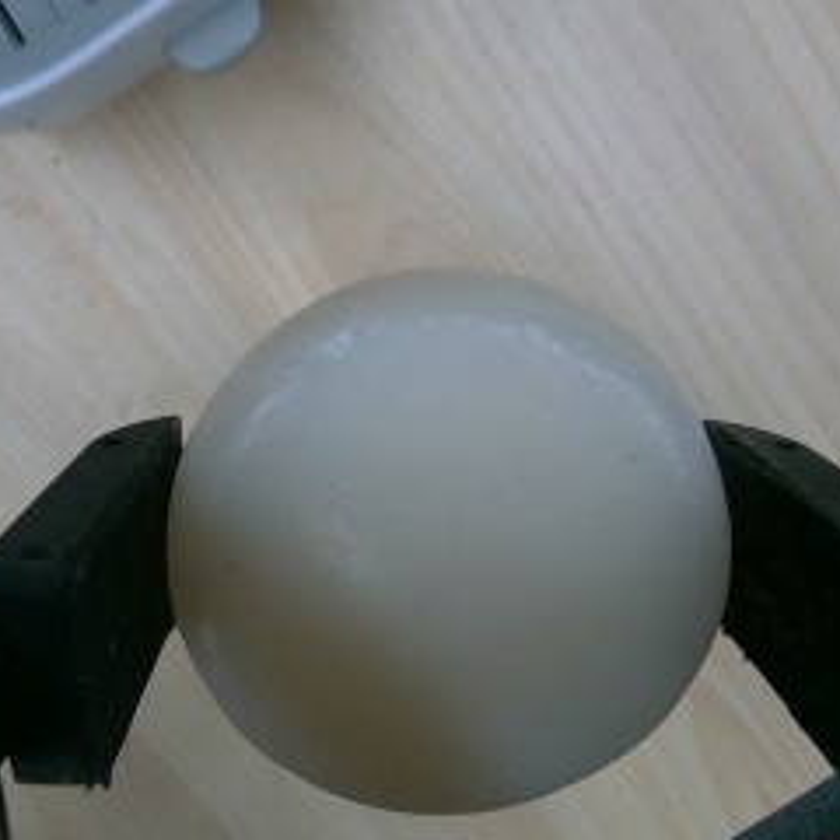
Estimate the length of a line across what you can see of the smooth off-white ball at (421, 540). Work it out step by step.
Actual size ≈ 6.2 cm
Edges: (169, 540), (726, 540)
Size in the image = 726 - 169 = 557 px
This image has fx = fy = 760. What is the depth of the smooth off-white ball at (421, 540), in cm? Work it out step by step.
Depth = focal length · actual size / size in the image = 760 · 6.2 / 557 = 8.5 cm
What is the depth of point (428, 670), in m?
0.083
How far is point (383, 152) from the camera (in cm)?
19.5
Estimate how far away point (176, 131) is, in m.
0.190
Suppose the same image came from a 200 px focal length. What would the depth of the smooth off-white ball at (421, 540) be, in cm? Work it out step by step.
Depth = focal length · actual size / size in the image = 200 · 6.2 / 557 = 2.2 cm
